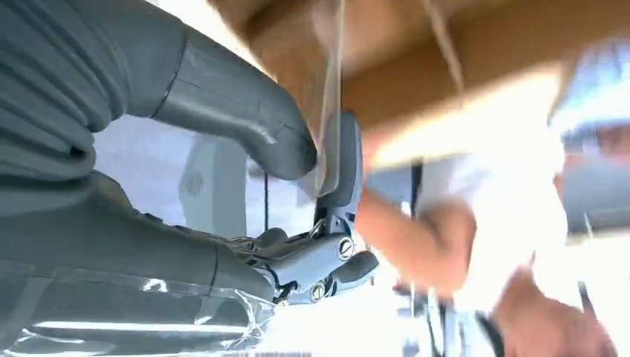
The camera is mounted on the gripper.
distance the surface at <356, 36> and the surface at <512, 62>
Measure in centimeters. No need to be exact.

Best guess: 10 centimeters.

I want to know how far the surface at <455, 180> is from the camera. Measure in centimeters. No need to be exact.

It's about 66 centimeters away.

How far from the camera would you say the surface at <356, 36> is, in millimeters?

216 millimeters.

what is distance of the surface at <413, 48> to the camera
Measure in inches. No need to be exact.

That's 9 inches.

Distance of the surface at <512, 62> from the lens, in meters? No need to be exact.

The camera is 0.19 meters from the surface at <512, 62>.

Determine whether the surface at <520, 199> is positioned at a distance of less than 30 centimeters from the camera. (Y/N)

N.

